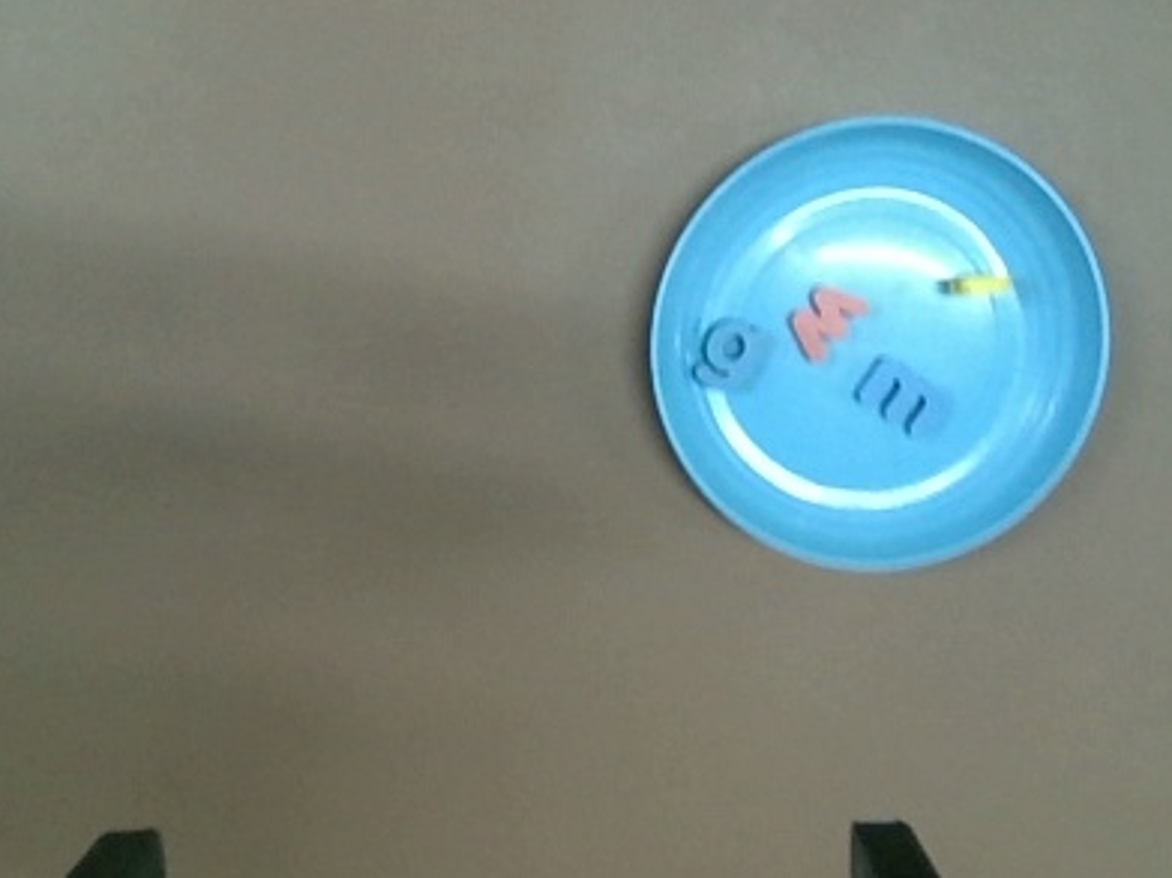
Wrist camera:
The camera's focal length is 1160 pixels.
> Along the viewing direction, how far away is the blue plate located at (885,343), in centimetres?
52.1 centimetres
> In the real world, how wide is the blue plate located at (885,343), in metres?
0.198 metres
